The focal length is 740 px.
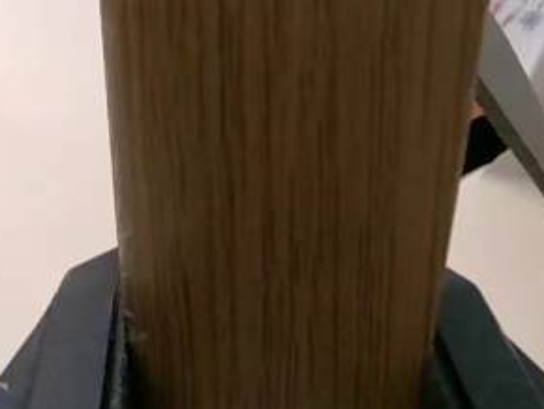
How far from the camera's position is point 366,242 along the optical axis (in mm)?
64

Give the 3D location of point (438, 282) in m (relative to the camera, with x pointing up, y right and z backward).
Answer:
(-0.007, 0.015, -0.069)

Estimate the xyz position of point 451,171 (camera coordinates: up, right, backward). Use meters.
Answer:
(0.003, 0.015, -0.065)

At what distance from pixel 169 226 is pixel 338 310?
0.016 m

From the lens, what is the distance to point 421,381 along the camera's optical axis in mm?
73

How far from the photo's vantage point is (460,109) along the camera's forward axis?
64 millimetres

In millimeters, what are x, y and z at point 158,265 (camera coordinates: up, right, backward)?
(-6, -10, -66)

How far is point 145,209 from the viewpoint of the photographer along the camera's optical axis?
0.065 metres

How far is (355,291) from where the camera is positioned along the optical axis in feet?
0.216

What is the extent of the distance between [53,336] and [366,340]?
3.1cm

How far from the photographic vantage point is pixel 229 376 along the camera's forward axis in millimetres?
68

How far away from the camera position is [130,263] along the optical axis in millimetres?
69

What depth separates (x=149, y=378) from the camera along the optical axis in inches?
2.78

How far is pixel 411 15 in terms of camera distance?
0.059 meters
